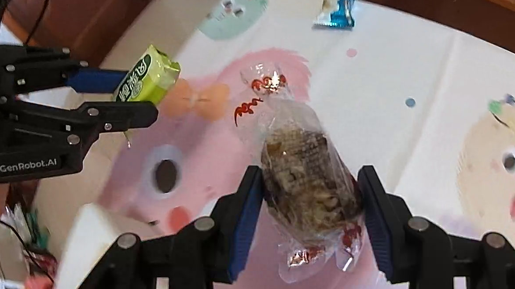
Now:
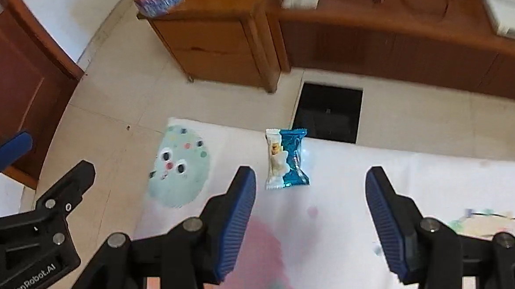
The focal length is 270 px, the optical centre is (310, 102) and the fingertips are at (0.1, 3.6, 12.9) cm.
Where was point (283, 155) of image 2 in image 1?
out of view
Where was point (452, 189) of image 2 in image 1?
[493, 72]
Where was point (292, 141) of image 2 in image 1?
out of view
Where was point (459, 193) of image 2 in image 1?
[501, 77]
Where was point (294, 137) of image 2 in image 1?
out of view
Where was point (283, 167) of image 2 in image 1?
[333, 6]
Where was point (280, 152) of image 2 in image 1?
out of view
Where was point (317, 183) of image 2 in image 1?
[360, 34]
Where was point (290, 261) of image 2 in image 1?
[316, 91]
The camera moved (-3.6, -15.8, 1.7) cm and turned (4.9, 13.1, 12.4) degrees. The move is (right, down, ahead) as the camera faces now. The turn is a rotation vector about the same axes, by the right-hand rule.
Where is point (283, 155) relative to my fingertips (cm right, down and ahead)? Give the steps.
In image 1: out of view, so can't triangulate
Estimated depth ≈ 30.7 cm
Right of the camera = (x − centre x) × depth / focal length = (283 − 310) × 30.7 / 270 = -3.1 cm
Down from the camera = (y − centre y) × depth / focal length = (155 − 102) × 30.7 / 270 = 6.0 cm
Offset = (right, down, depth) − fingertips = (-3.1, 6.0, 30.7) − (0.1, 3.6, 12.9) = (-3.2, 2.4, 17.8) cm
If I closed now, would that point be between the fingertips? no
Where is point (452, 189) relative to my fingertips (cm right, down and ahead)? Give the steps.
In image 1: (493, 72)
Lens distortion: too large to triangulate
Estimated depth ≈ 28.7 cm
Right of the camera ≈ 17.6 cm
Down from the camera ≈ 10.7 cm
Offset = (right, down, depth) − fingertips = (17.6, 10.7, 28.7) − (0.1, 3.6, 12.9) = (17.5, 7.1, 15.8) cm
If I closed now, would that point be between the fingertips? no
